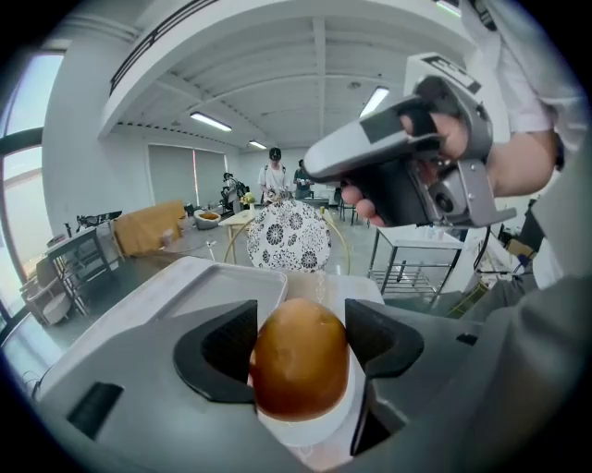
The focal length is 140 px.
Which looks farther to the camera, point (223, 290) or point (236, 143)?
point (236, 143)

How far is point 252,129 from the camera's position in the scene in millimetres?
3225

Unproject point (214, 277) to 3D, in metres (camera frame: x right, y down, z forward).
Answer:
(-0.208, 0.106, 0.305)

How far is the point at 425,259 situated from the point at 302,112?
3.454m

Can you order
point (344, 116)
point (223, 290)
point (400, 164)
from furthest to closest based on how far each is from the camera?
point (344, 116) → point (223, 290) → point (400, 164)

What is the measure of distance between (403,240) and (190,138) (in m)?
5.175

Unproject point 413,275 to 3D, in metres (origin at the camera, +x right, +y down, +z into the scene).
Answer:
(1.345, 0.482, 1.326)

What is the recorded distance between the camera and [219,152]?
13.785ft

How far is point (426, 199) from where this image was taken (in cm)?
9.1

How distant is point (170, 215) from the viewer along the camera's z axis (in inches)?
106.00

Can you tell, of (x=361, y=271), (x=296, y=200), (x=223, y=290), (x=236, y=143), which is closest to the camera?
(x=223, y=290)

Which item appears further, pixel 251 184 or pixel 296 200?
pixel 251 184

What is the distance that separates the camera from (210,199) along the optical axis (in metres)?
4.285

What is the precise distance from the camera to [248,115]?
2.469 m

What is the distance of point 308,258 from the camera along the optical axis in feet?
2.070

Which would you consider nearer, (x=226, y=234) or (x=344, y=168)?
(x=344, y=168)

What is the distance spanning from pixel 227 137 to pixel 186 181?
1.870 meters

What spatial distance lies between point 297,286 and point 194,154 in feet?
16.376

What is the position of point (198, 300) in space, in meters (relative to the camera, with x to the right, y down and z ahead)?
(-0.210, 0.139, 0.240)

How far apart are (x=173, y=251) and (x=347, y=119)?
491.1cm

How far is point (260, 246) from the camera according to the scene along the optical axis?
0.630 metres

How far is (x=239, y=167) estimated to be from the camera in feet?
16.101

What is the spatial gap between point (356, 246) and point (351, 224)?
1250 millimetres
